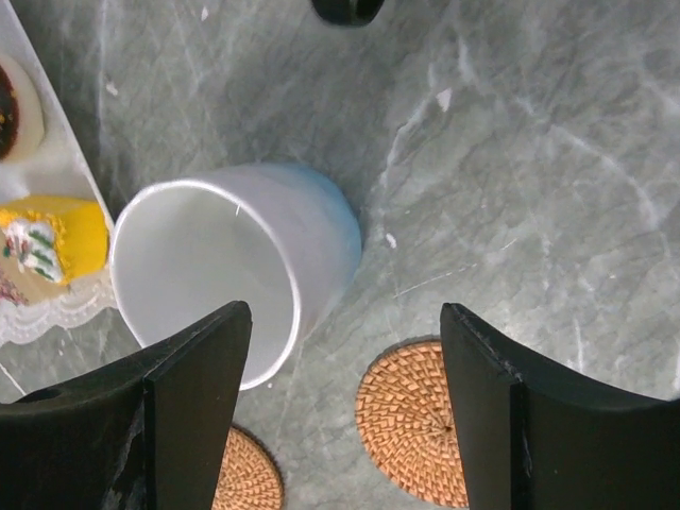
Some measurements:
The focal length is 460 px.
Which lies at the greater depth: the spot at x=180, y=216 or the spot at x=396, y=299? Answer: The spot at x=396, y=299
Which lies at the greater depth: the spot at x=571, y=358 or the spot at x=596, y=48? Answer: The spot at x=571, y=358
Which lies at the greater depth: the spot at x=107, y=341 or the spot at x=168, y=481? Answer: The spot at x=107, y=341
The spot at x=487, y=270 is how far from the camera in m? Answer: ~0.229 m
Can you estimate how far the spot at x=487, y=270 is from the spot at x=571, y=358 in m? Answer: ~0.062 m
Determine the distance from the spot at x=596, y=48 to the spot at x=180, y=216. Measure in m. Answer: ~0.193 m
